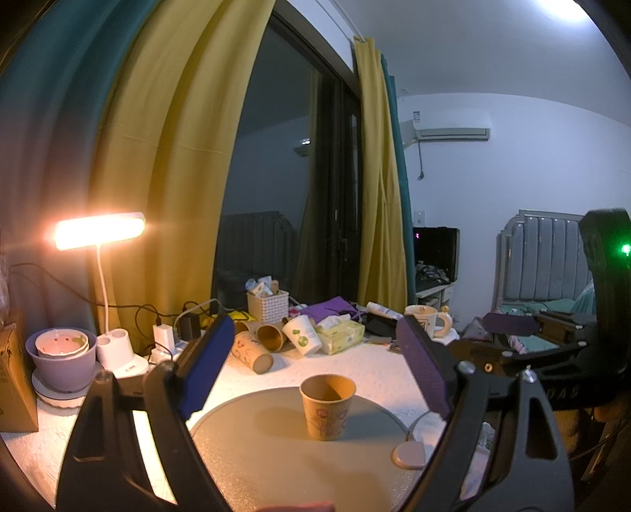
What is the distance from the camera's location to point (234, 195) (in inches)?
32.13

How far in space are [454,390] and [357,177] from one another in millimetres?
1387

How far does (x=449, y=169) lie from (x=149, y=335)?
2543mm

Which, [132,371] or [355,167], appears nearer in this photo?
[132,371]

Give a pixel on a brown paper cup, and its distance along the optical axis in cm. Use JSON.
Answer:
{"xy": [327, 406], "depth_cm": 24.8}

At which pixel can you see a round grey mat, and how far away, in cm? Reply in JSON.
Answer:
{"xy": [276, 453], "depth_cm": 23.2}

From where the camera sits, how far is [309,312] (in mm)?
757

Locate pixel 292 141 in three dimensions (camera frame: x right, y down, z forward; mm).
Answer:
(-109, -563, 1101)

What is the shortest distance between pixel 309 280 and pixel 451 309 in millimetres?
1545

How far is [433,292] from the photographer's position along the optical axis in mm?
1431

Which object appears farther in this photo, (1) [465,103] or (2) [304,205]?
(1) [465,103]

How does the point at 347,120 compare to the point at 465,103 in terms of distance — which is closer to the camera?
the point at 347,120

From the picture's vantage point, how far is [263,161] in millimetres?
942

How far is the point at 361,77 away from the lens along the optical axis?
1.256m

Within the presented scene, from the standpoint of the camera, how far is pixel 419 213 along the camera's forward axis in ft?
6.843

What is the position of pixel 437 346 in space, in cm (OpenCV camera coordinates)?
(5.1, 3.8, 8.6)

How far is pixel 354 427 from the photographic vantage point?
0.951 feet

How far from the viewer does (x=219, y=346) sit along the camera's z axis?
0.322 feet

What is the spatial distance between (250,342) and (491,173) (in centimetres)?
247.2
